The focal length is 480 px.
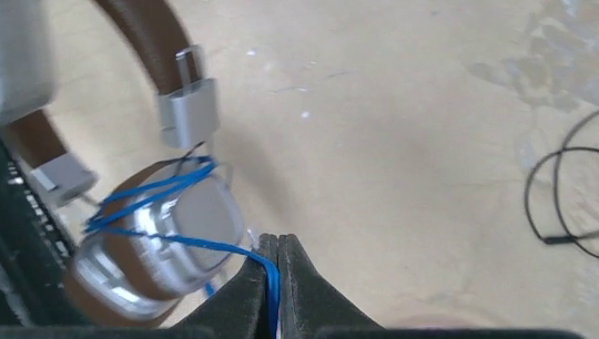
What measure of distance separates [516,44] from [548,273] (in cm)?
18.8

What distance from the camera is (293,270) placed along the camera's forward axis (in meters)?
0.107

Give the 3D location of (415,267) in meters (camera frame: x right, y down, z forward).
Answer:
(0.095, 0.081, 0.397)

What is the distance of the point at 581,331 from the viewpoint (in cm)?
38.5

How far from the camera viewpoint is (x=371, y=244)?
1.315ft

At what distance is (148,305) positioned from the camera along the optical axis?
0.272 meters

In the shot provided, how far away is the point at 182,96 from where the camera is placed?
0.715 ft

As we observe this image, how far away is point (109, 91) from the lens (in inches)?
16.74

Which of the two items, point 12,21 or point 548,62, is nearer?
point 12,21

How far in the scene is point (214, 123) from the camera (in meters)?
0.241

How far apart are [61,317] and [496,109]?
411 mm

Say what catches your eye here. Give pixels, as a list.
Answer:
- blue cord [211, 245]

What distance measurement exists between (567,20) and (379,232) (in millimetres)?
231

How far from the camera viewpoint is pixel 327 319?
80mm

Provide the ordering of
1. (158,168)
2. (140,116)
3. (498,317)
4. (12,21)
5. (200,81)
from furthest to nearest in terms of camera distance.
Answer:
1. (140,116)
2. (498,317)
3. (158,168)
4. (200,81)
5. (12,21)

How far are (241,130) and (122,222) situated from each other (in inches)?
7.16

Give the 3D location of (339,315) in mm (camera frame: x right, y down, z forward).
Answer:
(7, 25, 82)

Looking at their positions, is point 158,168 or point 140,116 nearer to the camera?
point 158,168
